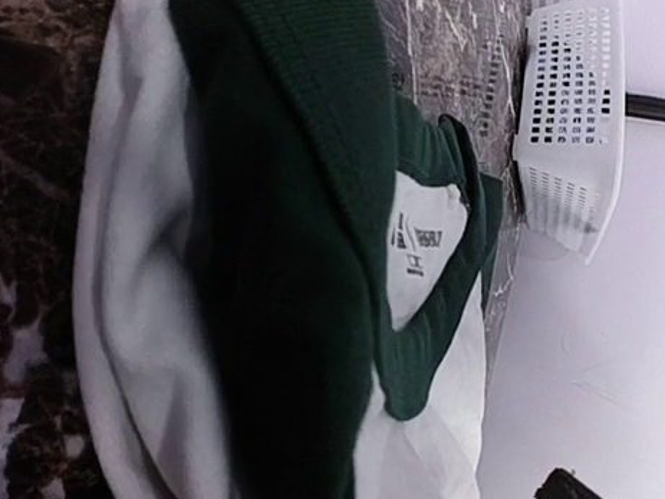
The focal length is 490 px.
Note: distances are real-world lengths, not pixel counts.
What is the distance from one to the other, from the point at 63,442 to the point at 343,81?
0.079 meters

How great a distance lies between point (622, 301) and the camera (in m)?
0.669

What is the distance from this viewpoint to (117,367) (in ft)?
0.237

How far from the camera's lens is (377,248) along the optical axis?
2.89 inches

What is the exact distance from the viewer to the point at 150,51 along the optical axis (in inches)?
2.67

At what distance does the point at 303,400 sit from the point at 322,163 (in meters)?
0.034

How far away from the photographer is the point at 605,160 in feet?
1.282

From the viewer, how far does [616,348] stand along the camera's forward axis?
662mm

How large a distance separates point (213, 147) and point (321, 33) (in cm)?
2.3

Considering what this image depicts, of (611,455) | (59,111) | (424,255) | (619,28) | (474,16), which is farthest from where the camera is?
(611,455)

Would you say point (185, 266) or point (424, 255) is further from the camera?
point (424, 255)

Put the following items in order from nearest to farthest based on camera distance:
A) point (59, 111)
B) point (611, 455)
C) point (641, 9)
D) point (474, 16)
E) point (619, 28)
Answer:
point (59, 111)
point (474, 16)
point (619, 28)
point (641, 9)
point (611, 455)

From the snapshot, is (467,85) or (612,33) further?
(612,33)

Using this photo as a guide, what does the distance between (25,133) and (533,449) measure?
2.613 feet

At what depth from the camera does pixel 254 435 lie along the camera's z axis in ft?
0.239

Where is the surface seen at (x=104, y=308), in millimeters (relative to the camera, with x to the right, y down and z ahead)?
(-36, 9, 71)

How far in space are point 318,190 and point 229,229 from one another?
0.015 m

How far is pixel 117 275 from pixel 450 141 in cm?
17.1

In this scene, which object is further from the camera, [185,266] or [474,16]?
[474,16]

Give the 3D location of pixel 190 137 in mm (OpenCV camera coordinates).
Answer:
(-22, -17, 72)

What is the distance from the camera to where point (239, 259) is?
71 millimetres

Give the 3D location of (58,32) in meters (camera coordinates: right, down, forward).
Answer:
(-0.043, -0.034, 0.063)

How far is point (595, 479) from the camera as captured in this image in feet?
2.098
